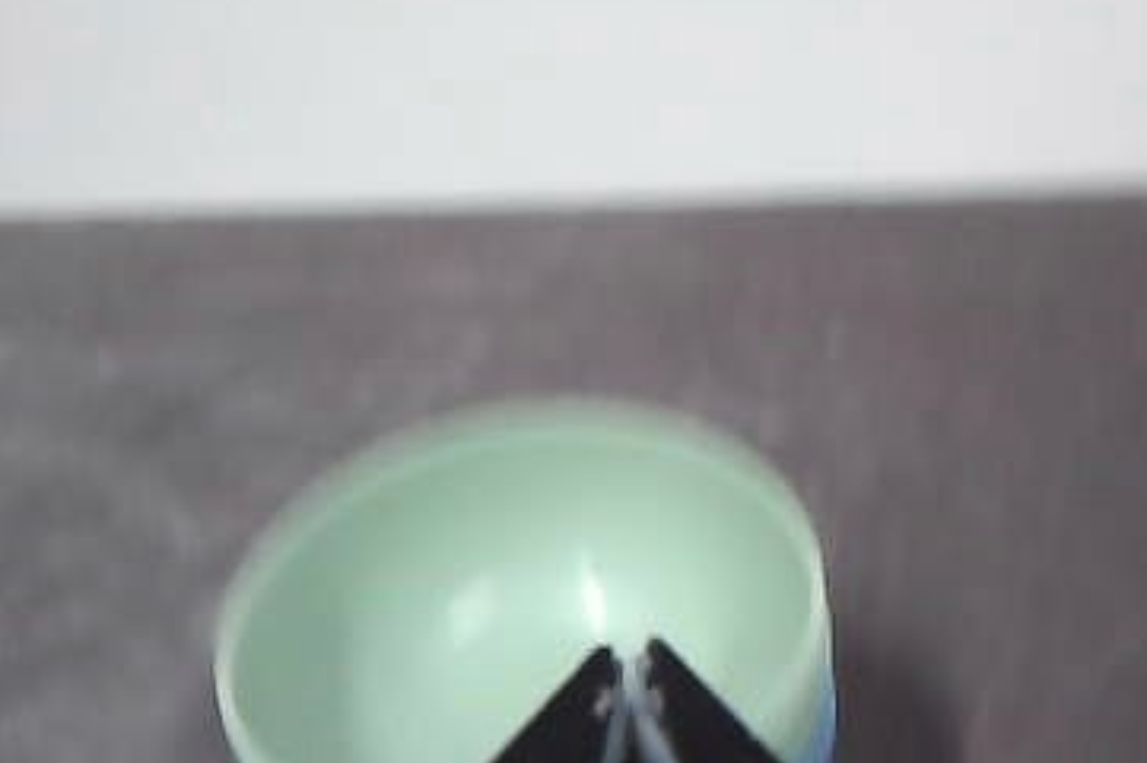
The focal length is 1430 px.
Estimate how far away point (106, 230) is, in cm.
86.8
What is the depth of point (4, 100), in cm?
85.7
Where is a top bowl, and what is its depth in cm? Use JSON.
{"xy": [433, 586], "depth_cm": 38.0}
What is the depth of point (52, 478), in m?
0.59
